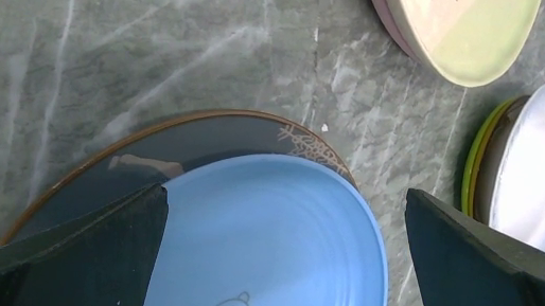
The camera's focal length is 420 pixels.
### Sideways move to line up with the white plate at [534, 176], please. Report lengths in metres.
0.232 m right to line up with the white plate at [534, 176].

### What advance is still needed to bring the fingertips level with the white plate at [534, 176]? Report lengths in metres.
Around 0.156 m forward.

